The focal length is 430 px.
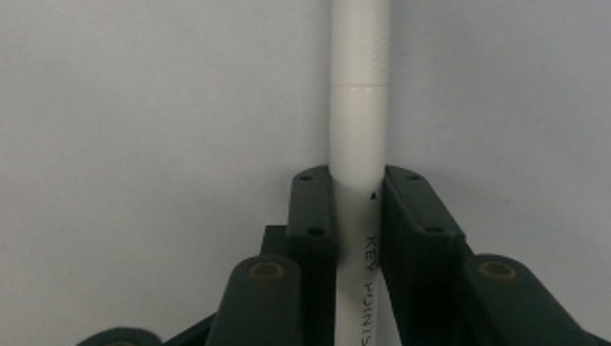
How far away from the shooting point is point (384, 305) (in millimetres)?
97

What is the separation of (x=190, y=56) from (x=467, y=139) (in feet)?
0.227

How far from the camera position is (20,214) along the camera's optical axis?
106 millimetres

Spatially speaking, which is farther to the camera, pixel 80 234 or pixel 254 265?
pixel 80 234

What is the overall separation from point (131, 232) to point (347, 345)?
6.0cm

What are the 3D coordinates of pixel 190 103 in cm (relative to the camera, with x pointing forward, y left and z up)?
(10.2, 2.7, 1.6)

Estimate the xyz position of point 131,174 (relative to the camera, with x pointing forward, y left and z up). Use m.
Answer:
(0.105, 0.042, 0.000)

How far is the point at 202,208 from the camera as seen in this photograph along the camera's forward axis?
0.352 feet

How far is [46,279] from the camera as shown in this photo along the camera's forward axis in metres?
0.110

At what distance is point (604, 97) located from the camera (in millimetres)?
104

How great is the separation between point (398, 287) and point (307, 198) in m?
0.022

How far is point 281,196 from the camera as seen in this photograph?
107 mm

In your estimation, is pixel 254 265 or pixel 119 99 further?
pixel 119 99

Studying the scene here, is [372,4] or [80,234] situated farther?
[80,234]

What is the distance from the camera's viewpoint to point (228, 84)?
3.98 inches

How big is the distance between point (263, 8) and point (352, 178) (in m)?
0.046

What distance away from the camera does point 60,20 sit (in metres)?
0.097

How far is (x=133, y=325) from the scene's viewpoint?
0.113 m

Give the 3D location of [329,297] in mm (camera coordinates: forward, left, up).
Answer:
(70, -4, -20)

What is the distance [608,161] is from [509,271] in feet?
0.212

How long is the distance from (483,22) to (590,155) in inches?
1.71
